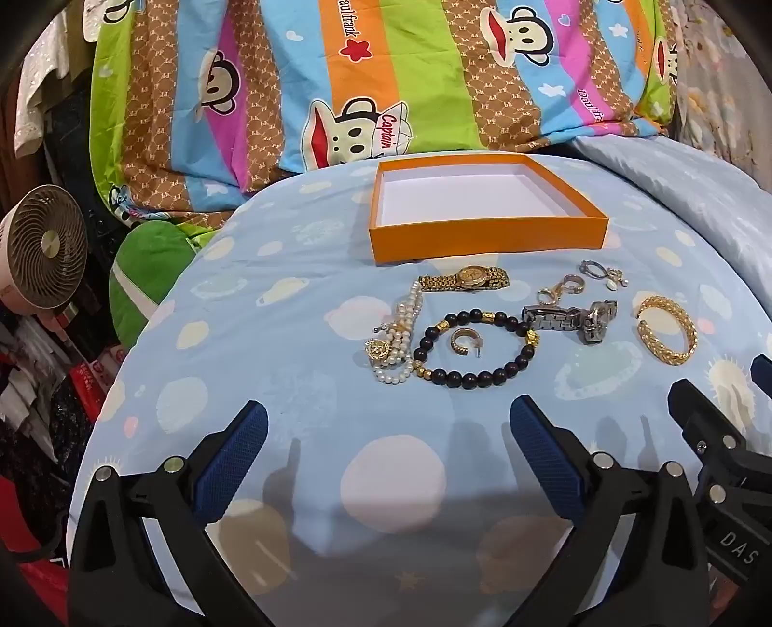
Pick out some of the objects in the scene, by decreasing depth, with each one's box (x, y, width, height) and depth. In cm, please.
1. green cushion: [109, 220, 86, 130]; 42.5 cm
2. orange box: [369, 152, 239, 111]; 29.8 cm
3. gold wristwatch: [418, 265, 92, 27]; 19.9 cm
4. silver ring: [561, 274, 25, 20]; 18.6 cm
5. gold bangle: [450, 327, 33, 30]; 16.0 cm
6. pearl bracelet: [365, 280, 58, 104]; 15.7 cm
7. silver wristwatch: [522, 300, 96, 43]; 14.2 cm

